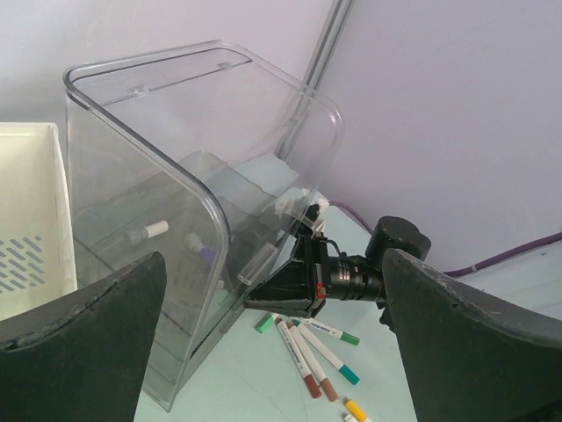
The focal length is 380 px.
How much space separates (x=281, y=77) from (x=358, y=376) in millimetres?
430

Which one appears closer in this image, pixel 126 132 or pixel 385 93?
pixel 126 132

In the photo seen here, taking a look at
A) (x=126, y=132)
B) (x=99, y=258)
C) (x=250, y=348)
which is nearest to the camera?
(x=126, y=132)

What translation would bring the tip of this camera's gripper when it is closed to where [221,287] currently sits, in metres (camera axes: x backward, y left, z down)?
(-0.172, 0.047, 0.047)

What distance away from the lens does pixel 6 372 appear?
62 mm

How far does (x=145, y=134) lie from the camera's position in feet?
0.890

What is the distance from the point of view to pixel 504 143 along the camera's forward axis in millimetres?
652

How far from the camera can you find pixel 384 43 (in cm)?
72.9

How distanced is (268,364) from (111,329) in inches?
18.01

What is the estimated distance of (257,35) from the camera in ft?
2.120

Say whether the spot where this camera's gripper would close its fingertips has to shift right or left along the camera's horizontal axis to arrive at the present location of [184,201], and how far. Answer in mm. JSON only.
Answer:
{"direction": "left", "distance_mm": 64}

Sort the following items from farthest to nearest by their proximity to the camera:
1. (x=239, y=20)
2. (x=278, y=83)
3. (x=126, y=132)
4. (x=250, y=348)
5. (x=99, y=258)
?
(x=239, y=20), (x=250, y=348), (x=278, y=83), (x=99, y=258), (x=126, y=132)

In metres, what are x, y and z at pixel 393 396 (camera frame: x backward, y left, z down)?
(-0.548, -0.164, 0.271)

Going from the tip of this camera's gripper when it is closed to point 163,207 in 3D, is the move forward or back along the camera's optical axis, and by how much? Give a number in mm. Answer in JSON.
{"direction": "forward", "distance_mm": 128}

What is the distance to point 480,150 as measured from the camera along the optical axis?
68.0cm

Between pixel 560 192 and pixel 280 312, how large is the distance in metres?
0.509

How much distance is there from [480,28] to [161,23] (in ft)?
1.663

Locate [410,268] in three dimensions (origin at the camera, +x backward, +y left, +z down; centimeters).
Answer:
(-12.0, -4.1, 1.8)

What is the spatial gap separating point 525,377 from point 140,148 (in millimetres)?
255

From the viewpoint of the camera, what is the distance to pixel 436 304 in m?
0.099

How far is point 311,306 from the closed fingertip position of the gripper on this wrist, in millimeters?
328

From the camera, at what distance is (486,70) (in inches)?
25.03

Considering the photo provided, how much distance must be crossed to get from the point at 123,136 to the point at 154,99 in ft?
0.194

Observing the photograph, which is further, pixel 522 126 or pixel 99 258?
pixel 522 126

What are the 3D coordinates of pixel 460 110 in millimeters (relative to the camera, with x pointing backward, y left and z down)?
(-680, -323, -181)

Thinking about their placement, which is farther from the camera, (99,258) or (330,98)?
(330,98)

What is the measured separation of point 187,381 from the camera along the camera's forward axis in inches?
18.23
